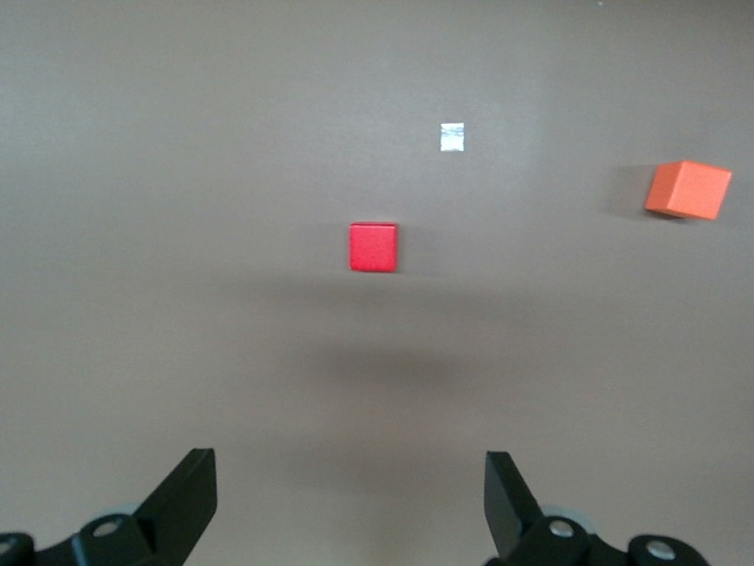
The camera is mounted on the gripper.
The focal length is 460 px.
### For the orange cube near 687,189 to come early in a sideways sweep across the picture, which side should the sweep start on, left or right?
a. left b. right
b.

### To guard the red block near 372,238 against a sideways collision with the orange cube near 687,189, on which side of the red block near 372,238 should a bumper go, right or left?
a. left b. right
b.

